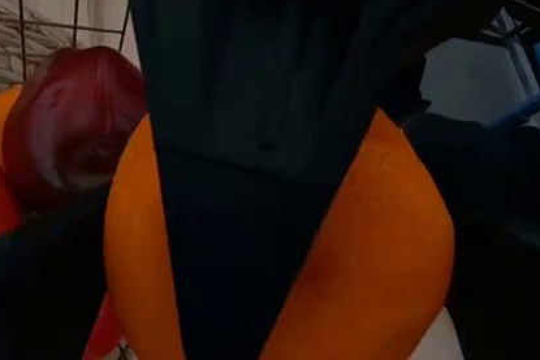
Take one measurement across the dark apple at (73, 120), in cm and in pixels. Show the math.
Physical span ≈ 9.1 cm
Edges: (27, 210), (111, 48)
Span in pixels = √((111 - 27)² + (210 - 48)²) = 182 px
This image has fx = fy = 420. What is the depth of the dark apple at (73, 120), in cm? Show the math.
Distance = focal length · physical span / span in pixels = 420 · 9.1 / 182 = 21.0 cm
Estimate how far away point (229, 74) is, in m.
0.061
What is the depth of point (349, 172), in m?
0.078
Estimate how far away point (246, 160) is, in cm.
6.3
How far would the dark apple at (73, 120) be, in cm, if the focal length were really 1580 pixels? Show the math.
Distance = focal length · physical span / span in pixels = 1580 · 9.1 / 182 = 79.0 cm
